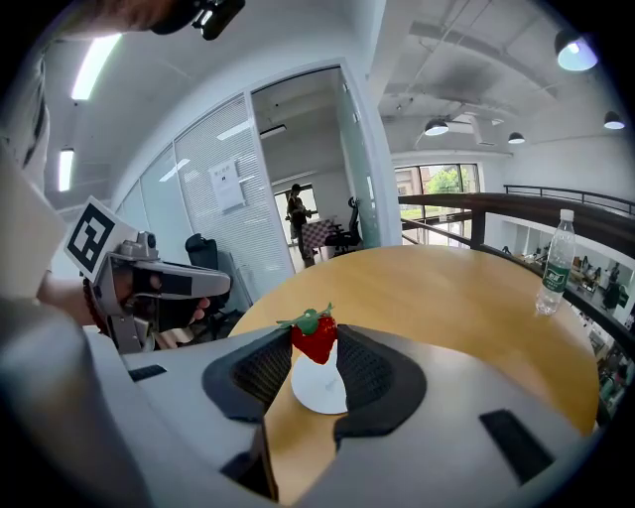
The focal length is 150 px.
In three-dimensional space, how far apart are point x=415, y=126 and point x=423, y=329? Roughly is fine.
Roughly 4.9 m
What is the depth value of the red strawberry seen at x=314, y=339? Roughly is fine.
Roughly 0.1 m
Say which is more distant from the camera: point x=314, y=158 or point x=276, y=365.
Point x=314, y=158
